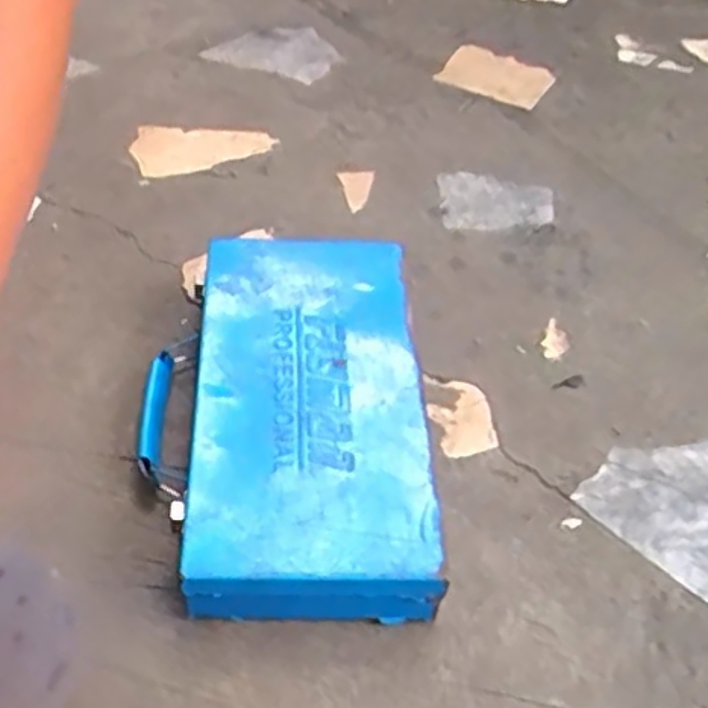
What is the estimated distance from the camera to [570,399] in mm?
658

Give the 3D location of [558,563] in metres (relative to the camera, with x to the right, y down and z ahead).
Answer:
(0.129, 0.134, 0.553)

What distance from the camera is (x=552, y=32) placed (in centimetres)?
112.2

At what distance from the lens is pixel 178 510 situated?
0.498 metres

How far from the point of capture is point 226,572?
1.545 ft

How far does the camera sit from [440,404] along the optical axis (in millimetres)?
637

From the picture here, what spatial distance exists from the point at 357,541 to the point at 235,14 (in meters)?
0.797

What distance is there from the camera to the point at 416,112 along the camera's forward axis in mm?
942

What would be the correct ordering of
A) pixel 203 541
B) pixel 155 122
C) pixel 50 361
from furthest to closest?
pixel 155 122 > pixel 50 361 > pixel 203 541

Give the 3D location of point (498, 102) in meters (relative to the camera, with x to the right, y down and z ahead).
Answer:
(0.153, -0.269, 0.988)

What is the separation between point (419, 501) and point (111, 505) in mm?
205

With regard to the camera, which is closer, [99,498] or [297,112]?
[99,498]

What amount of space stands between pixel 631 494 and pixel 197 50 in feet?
2.267

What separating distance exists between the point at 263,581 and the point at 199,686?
70 millimetres

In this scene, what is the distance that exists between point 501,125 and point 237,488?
0.597m

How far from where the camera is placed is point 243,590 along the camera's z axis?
1.559 ft

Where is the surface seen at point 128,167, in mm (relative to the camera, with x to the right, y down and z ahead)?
(-213, -173, 828)

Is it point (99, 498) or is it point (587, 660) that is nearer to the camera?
point (587, 660)

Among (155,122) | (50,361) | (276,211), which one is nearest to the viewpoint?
(50,361)

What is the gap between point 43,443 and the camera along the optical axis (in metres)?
0.588

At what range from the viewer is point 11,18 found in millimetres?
296

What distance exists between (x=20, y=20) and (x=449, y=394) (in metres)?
0.415

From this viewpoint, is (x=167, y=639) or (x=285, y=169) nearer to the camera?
(x=167, y=639)
